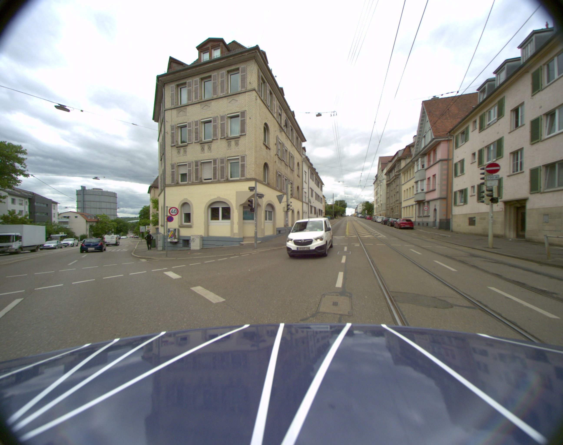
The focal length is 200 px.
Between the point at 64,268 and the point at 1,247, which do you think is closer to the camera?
the point at 64,268

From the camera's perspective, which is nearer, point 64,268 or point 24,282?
point 24,282

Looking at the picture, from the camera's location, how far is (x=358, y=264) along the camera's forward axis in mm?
7893

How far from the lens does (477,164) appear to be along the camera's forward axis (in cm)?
1687

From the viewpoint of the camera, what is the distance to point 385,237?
1813 centimetres

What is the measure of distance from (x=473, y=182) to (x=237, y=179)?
20.5 meters

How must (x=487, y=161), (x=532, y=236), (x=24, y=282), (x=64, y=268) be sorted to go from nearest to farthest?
(x=24, y=282), (x=64, y=268), (x=532, y=236), (x=487, y=161)

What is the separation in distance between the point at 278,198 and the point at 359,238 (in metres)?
8.21

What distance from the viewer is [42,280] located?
7.57 m

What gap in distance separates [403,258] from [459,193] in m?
17.0

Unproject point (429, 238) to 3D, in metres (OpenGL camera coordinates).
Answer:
(13.33, -1.21, -17.98)

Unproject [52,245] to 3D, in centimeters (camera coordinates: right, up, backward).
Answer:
(-3581, -323, -3079)

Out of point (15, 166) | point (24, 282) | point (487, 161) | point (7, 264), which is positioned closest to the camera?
point (24, 282)

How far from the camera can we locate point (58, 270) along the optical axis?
9.84 meters

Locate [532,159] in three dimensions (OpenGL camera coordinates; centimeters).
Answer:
(1493, 389, -1183)

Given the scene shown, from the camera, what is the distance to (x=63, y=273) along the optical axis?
29.0 ft

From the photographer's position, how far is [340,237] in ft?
65.0

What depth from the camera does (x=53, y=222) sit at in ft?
197

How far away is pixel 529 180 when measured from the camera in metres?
12.1

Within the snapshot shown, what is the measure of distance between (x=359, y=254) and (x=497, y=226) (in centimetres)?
1283

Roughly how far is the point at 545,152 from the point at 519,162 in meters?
2.07

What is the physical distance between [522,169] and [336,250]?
13.2 m

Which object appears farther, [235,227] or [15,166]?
[15,166]
